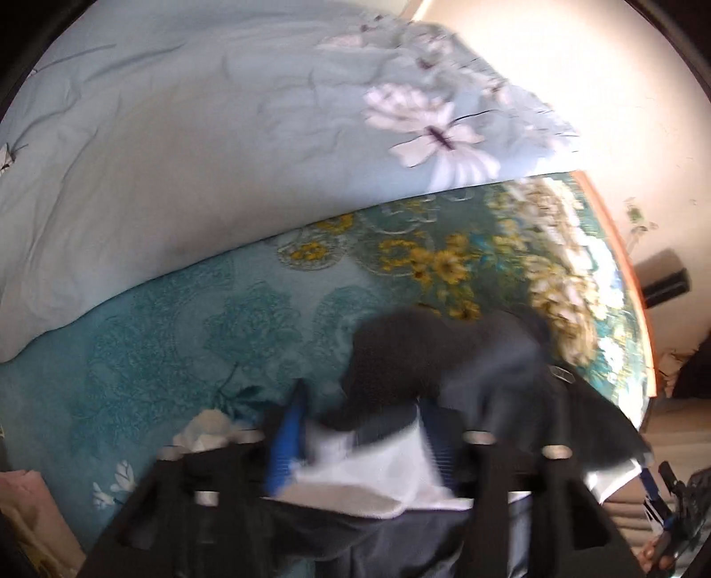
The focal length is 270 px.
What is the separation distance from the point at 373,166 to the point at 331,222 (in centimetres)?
7.7

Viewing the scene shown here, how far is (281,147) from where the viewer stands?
23.9 centimetres

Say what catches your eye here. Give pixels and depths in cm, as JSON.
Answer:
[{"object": "teal flowered blanket", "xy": [177, 334], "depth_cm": 20.1}]

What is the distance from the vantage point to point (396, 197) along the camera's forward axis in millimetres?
285

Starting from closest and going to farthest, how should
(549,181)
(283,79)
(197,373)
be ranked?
(197,373) → (283,79) → (549,181)

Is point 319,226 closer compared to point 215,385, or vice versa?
point 215,385

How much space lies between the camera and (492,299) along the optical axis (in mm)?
314

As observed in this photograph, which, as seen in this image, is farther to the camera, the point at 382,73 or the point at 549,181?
the point at 549,181

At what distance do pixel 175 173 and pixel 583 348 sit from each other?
0.643 metres

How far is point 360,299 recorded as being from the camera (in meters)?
0.261

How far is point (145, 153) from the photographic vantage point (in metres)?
0.186

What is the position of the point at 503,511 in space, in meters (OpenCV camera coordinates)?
(0.033, 0.046, 0.043)

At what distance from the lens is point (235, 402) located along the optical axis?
0.205 m

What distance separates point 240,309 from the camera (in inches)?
8.85

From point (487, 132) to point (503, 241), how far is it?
19.2 cm

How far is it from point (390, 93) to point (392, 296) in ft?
0.977

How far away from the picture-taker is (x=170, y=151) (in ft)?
0.650

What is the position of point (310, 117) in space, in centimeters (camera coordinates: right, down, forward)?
(-5.4, -21.7, 25.5)
